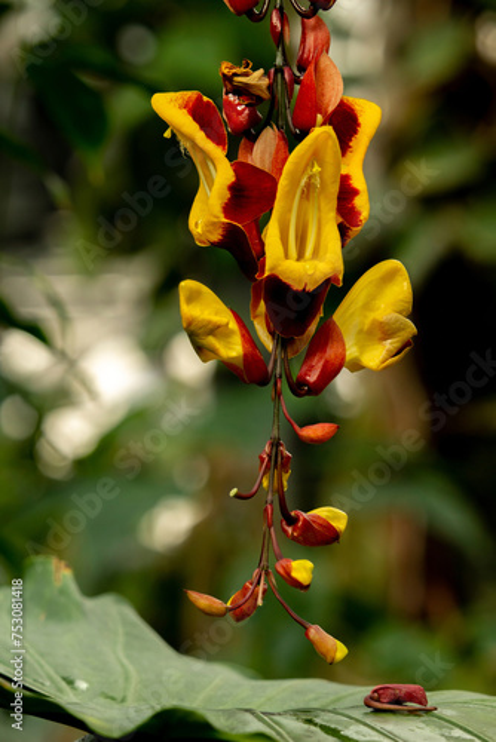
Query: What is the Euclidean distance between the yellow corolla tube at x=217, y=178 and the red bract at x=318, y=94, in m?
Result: 0.032 m
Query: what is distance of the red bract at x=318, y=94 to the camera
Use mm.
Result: 340 mm
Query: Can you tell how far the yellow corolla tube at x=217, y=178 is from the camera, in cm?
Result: 33.3 cm
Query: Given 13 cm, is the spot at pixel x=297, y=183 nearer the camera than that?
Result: no
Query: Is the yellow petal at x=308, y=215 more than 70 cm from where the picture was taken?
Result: no
